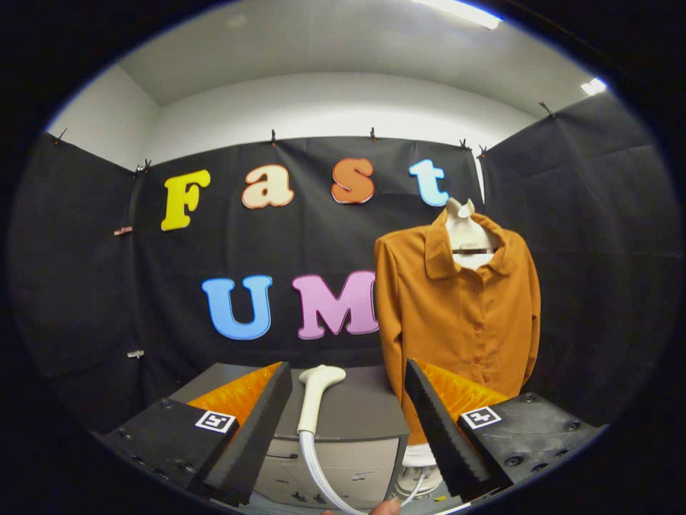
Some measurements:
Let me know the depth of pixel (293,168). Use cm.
Depth: 99.3cm.
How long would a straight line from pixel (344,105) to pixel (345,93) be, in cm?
About 15.8cm, straight-line.
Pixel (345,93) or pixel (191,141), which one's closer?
Looks like pixel (191,141).
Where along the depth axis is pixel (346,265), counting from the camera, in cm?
Pixel (346,265) sits about 99.0cm away.
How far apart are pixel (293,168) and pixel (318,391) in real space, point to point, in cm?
That's roughly 99.7cm.
